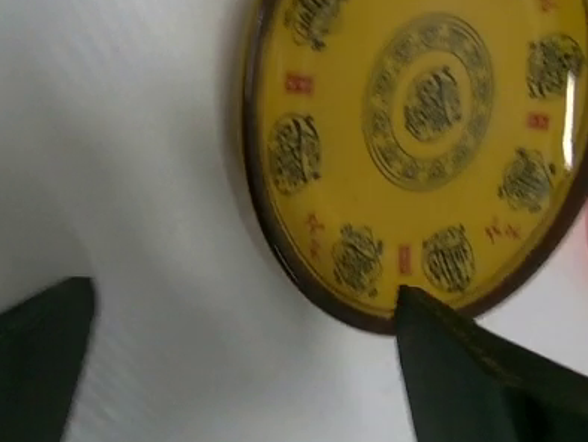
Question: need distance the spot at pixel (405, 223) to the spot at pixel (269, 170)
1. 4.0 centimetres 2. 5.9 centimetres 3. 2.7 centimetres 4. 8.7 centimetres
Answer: 2. 5.9 centimetres

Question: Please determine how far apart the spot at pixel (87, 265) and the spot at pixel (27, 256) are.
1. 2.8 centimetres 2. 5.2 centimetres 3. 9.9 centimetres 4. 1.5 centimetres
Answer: 4. 1.5 centimetres

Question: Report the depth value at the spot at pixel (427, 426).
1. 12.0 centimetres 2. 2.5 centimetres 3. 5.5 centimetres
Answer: 1. 12.0 centimetres

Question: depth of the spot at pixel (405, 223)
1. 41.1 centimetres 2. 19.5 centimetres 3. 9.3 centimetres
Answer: 2. 19.5 centimetres

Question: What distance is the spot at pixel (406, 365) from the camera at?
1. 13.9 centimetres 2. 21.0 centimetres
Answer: 1. 13.9 centimetres

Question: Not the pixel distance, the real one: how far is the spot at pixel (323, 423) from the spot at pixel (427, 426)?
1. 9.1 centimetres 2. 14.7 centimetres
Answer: 1. 9.1 centimetres

